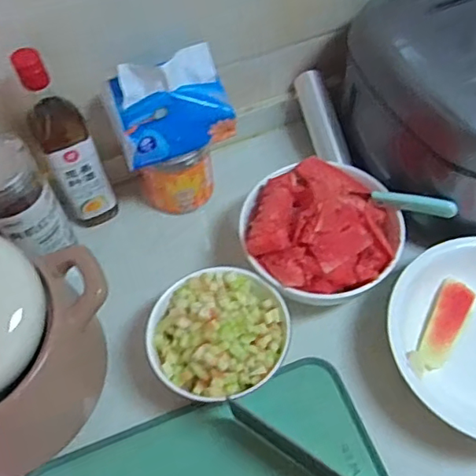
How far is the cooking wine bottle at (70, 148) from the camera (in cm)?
66.2
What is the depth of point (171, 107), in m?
0.60
